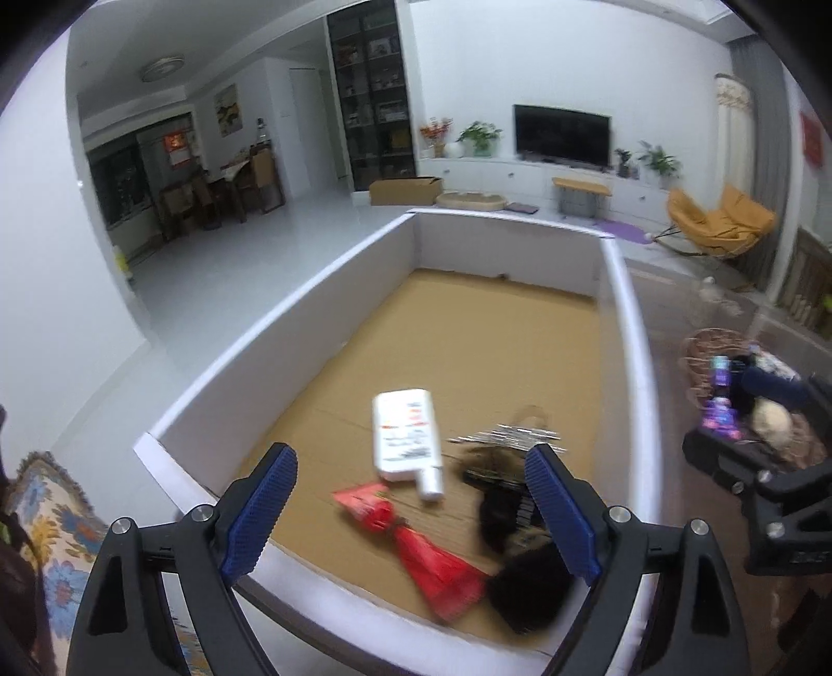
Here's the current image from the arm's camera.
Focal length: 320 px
Prompt: I need the width of the white tube at x=407, y=437. Reply in plain English.
Response: It's about 5.4 centimeters across.

Prompt: i need the depth for the white tube at x=407, y=437
Reply in plain English.
Response: 25.5 centimeters or so.

Prompt: Next: the big white-walled box at x=291, y=312 or the red packet at x=416, y=541, which is closer to the camera? Reply in plain English.
Response: The red packet, it seems.

Prompt: I'd like to know the distance between the red packet at x=416, y=541 and the big white-walled box at x=291, y=312. Reply in plain English.
Response: Just about 23.5 centimeters.

